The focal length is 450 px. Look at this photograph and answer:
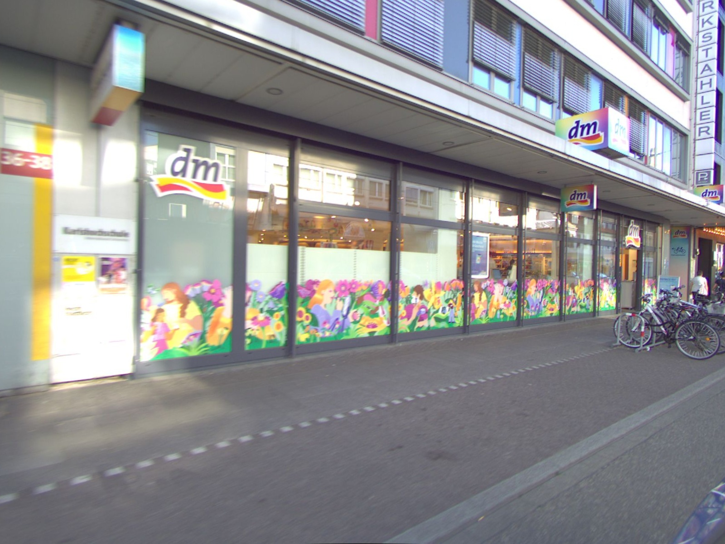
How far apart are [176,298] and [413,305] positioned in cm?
429

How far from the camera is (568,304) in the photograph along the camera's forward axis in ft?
39.7

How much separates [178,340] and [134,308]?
26.1 inches

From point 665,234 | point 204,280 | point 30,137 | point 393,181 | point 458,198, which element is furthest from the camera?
point 665,234

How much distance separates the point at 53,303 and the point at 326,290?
11.7 feet

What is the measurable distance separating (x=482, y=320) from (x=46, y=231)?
7913 mm

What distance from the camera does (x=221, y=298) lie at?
19.8ft

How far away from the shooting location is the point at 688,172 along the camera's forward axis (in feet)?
61.0

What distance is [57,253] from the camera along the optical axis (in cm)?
486

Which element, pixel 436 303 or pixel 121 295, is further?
pixel 436 303

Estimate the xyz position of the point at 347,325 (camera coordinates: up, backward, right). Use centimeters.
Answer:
(-85, -739, -25)

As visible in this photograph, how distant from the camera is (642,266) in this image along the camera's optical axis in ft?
52.1

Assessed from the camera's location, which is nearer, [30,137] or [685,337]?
[30,137]

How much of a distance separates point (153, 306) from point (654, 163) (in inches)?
682

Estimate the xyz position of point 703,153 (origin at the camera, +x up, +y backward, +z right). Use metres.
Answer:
(4.85, -18.97, 14.47)

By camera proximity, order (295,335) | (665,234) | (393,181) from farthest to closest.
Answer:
(665,234), (393,181), (295,335)

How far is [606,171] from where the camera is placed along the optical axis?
9.95 metres

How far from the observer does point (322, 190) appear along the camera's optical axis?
32.9 ft

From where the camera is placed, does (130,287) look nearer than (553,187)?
Yes

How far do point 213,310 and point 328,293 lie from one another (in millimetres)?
1873

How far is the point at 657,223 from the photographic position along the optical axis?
651 inches

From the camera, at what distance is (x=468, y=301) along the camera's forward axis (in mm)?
9363

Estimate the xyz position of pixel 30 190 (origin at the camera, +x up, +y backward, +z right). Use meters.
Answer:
(0.81, -4.66, -3.44)
